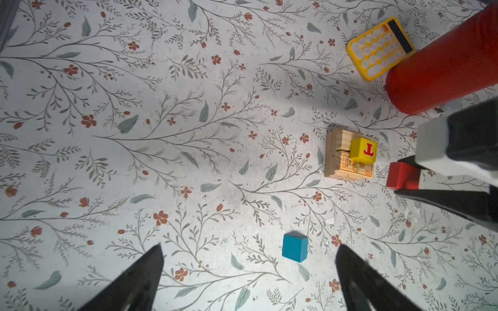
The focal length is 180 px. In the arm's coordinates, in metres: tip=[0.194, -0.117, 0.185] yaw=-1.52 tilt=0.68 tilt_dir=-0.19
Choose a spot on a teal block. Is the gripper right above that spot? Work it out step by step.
Teal block: at (294, 247)
Spot straight below the gripper: (225, 214)
Gap right in the image ~ 0.104 m
Gap up in the image ~ -0.046 m
Image right, in the arm's axes = (cos(yaw), sin(yaw)) = (cos(-1.52), sin(-1.52)) = (0.051, -0.999)
Image up, in the arm's axes = (-sin(yaw), cos(yaw)) = (0.999, 0.051)
Move = gap right * image right + gap up * image up = 0.104 * (0.051, -0.999) + (-0.046) * (0.999, 0.051) = (-0.041, -0.106) m
New position = tip + move = (0.194, -0.117) + (-0.041, -0.106) = (0.153, -0.223) m
Length of the move = sqrt((-0.041)**2 + (-0.106)**2) = 0.114 m
Lined up (within 0.02 m)? 0.114 >= 0.02, so no
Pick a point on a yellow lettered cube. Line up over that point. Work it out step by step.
Yellow lettered cube: at (362, 151)
Spot straight below the gripper: (225, 214)
Gap right in the image ~ 0.192 m
Gap up in the image ~ 0.084 m
Image right, in the arm's axes = (cos(yaw), sin(yaw)) = (cos(-1.52), sin(-1.52)) = (0.051, -0.999)
Image up, in the arm's axes = (-sin(yaw), cos(yaw)) = (0.999, 0.051)
Move = gap right * image right + gap up * image up = 0.192 * (0.051, -0.999) + 0.084 * (0.999, 0.051) = (0.094, -0.188) m
New position = tip + move = (0.194, -0.117) + (0.094, -0.188) = (0.288, -0.305) m
Length of the move = sqrt(0.094**2 + (-0.188)**2) = 0.210 m
Lined up already (within 0.02 m)? 0.210 >= 0.02, so no
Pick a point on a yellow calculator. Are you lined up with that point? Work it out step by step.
Yellow calculator: at (377, 50)
Spot straight below the gripper: (225, 214)
Gap right in the image ~ 0.300 m
Gap up in the image ~ 0.293 m
Image right, in the arm's axes = (cos(yaw), sin(yaw)) = (cos(-1.52), sin(-1.52)) = (0.051, -0.999)
Image up, in the arm's axes = (-sin(yaw), cos(yaw)) = (0.999, 0.051)
Move = gap right * image right + gap up * image up = 0.300 * (0.051, -0.999) + 0.293 * (0.999, 0.051) = (0.308, -0.285) m
New position = tip + move = (0.194, -0.117) + (0.308, -0.285) = (0.502, -0.402) m
Length of the move = sqrt(0.308**2 + (-0.285)**2) = 0.420 m
Lined up (within 0.02 m)? 0.420 >= 0.02, so no
